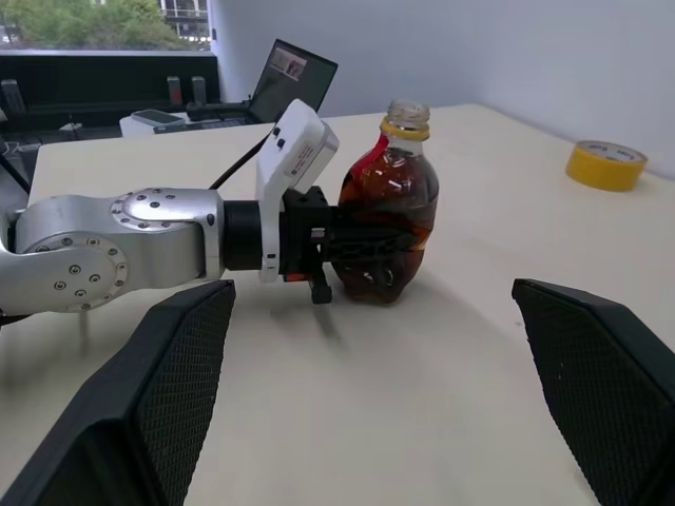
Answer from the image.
Seen from the camera, the point at 349,178 lies at a depth of 30 centimetres.
The point at 287,139 lies at roughly 25 centimetres from the camera.
Straight-line distance, the point at 287,139 to the point at 121,229: 11 centimetres.
